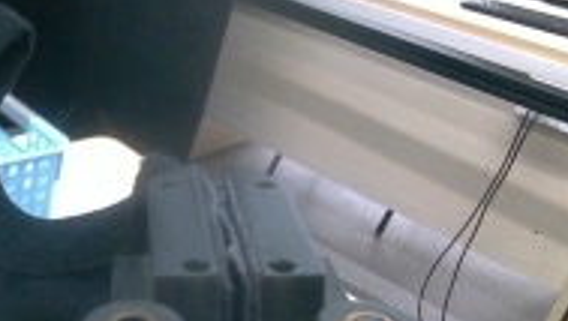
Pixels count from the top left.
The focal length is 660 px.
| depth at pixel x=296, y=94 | 1.79 m |
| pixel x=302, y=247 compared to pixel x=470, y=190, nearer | Pixel x=302, y=247 |
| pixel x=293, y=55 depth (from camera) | 1.77 m |
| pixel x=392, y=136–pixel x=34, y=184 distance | 1.24 m |
